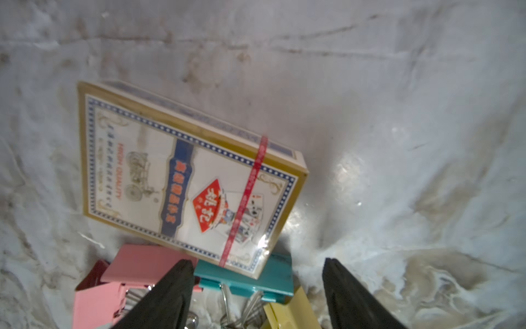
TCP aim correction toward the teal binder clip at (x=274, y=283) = Right by 0.7 cm, down by 0.5 cm
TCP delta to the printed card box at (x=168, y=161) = Left by 3.6 cm, up by 5.6 cm, forward by 0.2 cm
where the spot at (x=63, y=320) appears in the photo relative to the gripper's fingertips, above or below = Below
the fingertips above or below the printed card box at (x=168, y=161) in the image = Below
